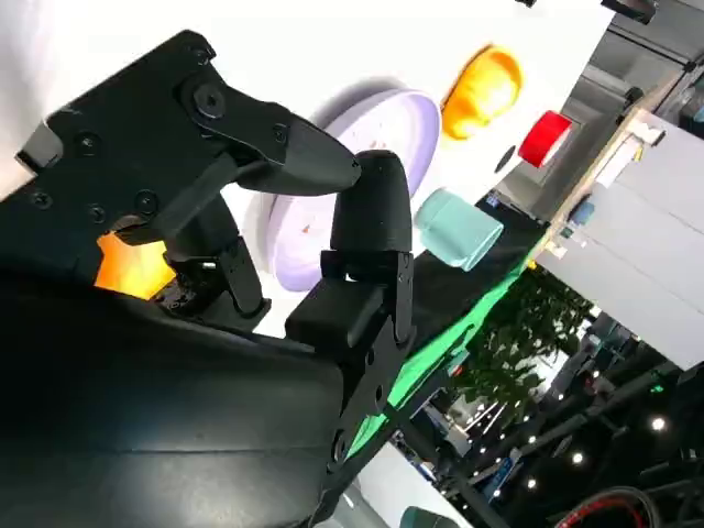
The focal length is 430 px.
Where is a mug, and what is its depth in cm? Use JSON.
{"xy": [458, 228], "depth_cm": 55.3}
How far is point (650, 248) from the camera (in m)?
2.22
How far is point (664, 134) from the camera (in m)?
1.92
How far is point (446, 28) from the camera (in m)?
0.33
